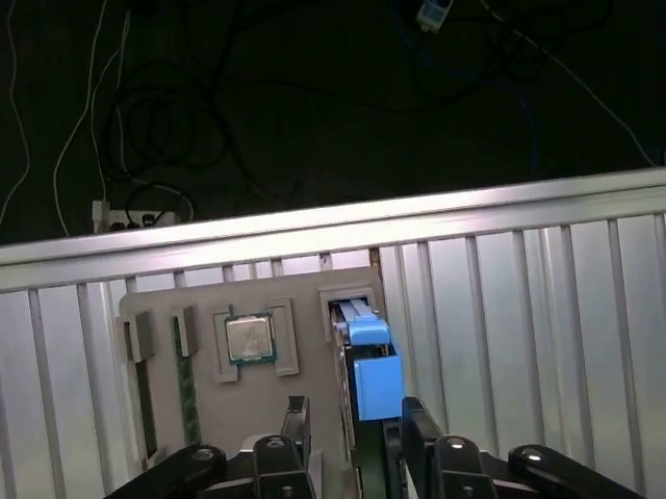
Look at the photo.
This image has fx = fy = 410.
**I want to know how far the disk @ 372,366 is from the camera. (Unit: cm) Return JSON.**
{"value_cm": 17.6}

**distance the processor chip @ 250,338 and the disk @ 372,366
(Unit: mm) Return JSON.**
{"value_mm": 160}

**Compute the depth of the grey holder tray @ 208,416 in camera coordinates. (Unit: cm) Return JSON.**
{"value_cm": 32.6}

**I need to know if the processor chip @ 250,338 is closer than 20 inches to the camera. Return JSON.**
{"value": true}

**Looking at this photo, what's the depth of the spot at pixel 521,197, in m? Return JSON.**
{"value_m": 0.334}

